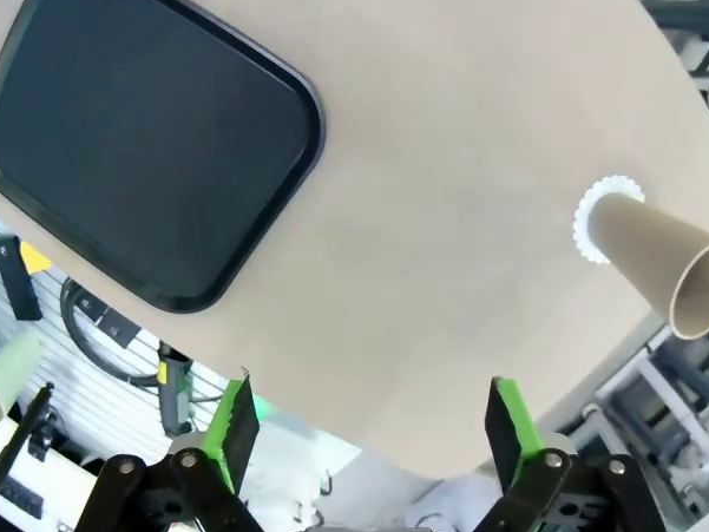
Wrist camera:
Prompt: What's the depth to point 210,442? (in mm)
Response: around 101 mm

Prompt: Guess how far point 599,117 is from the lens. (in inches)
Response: around 13.7 in

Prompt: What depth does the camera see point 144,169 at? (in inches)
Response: around 13.9 in

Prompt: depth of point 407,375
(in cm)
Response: around 46.8 cm

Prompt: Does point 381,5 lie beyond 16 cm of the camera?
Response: yes

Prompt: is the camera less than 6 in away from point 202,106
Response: no

